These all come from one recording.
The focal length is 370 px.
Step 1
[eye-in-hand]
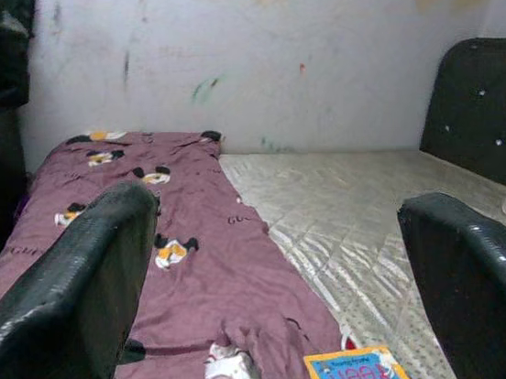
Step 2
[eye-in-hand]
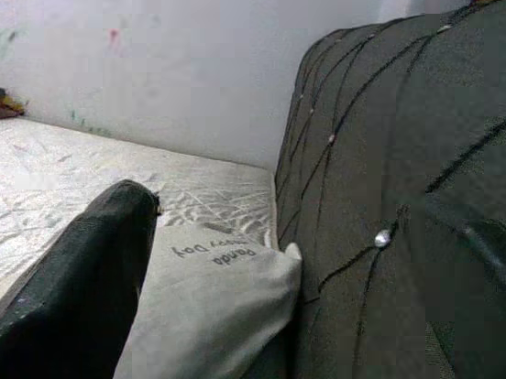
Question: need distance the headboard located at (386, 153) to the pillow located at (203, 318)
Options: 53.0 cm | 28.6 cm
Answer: 28.6 cm

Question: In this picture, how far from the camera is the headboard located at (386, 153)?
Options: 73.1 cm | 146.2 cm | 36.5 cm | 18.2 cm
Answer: 36.5 cm

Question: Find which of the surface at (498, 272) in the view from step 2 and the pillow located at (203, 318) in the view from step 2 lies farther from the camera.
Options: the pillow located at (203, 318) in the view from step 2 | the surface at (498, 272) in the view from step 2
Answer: the pillow located at (203, 318) in the view from step 2

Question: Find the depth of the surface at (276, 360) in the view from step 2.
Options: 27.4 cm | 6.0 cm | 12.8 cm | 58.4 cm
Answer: 58.4 cm

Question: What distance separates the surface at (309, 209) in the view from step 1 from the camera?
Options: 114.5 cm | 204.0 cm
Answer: 114.5 cm

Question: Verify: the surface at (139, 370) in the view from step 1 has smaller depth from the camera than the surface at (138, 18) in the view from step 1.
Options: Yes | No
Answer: Yes

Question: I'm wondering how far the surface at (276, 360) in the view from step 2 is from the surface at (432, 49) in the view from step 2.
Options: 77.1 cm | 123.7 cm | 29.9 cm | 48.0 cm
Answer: 48.0 cm

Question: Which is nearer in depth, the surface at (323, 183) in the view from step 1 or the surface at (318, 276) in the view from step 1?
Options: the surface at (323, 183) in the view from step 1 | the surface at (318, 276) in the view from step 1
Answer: the surface at (318, 276) in the view from step 1

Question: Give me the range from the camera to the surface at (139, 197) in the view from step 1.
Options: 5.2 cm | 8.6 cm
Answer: 8.6 cm

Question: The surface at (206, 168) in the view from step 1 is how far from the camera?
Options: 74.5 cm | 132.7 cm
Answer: 132.7 cm

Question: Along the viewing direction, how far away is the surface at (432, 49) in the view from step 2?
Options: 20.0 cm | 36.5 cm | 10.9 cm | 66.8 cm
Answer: 36.5 cm

